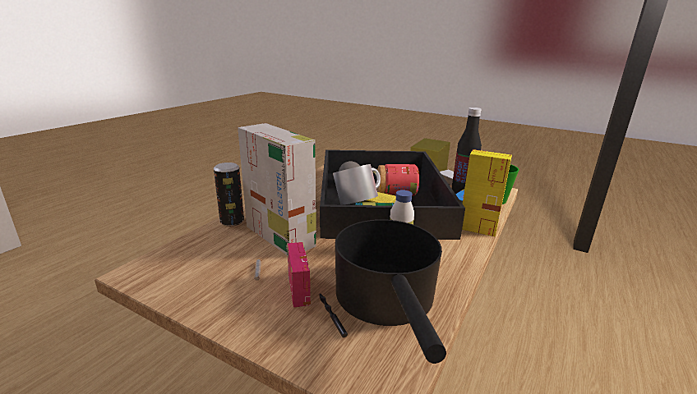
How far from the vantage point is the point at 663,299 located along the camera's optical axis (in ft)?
5.681

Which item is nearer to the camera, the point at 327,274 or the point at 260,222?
the point at 327,274

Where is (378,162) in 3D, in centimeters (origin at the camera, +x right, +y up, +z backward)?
(9.0, 10.5, -116.9)

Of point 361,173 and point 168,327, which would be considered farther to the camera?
point 361,173

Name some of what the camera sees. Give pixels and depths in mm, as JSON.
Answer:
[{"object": "can", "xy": [228, 194], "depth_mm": 827}, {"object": "box", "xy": [298, 274], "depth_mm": 595}]

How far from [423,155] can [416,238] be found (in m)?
0.517

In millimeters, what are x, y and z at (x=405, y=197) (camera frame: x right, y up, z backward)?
(106, -1, -720)

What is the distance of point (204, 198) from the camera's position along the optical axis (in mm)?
2611

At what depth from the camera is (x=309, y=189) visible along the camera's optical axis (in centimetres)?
72.9

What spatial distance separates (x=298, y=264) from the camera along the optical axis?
0.610 m

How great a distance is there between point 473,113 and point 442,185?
20.3 cm

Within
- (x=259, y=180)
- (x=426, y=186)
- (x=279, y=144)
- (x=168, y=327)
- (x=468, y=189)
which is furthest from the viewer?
(x=426, y=186)

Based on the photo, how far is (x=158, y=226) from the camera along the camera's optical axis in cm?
223.8

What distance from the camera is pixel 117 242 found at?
2061mm

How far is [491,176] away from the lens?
0.804m

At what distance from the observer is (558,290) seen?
5.800 ft

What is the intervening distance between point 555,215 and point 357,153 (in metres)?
1.886

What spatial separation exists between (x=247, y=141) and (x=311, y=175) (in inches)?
5.83
